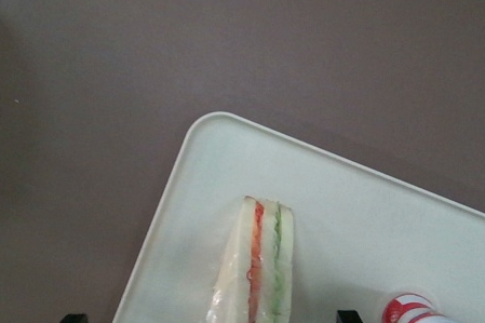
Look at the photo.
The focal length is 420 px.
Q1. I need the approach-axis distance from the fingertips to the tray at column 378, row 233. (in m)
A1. 0.218

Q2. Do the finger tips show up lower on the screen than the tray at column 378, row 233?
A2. yes

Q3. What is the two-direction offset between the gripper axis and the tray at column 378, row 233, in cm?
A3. right by 14.1 / down by 4.9

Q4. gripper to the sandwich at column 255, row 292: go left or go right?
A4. right

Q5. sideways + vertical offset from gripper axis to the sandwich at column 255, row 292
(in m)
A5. right by 0.024 / down by 0.074

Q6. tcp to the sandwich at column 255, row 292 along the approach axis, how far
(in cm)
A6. 15.2

